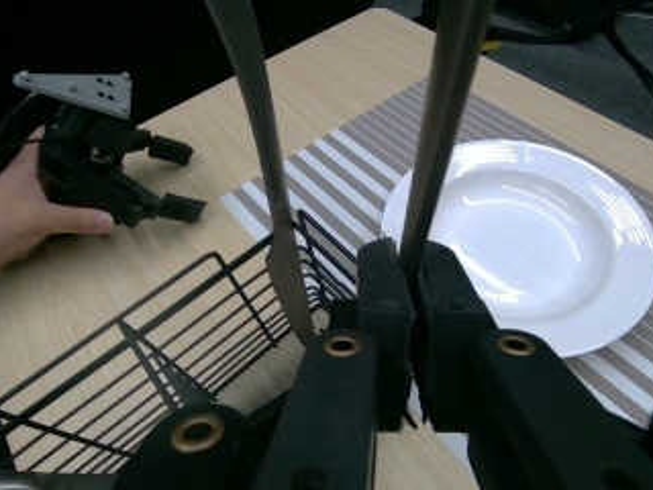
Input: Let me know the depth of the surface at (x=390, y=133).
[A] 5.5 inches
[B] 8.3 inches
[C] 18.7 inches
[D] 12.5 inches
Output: [C] 18.7 inches
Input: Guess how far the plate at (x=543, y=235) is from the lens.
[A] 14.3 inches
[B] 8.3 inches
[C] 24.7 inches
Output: [A] 14.3 inches
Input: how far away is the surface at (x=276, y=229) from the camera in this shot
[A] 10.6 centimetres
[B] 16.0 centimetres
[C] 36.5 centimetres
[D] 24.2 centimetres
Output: [D] 24.2 centimetres
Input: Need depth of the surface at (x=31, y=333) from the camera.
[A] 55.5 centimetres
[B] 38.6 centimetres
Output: [B] 38.6 centimetres
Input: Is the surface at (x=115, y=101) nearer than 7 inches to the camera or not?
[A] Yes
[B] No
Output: [B] No
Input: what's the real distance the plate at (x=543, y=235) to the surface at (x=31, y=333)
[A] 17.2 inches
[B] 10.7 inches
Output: [A] 17.2 inches
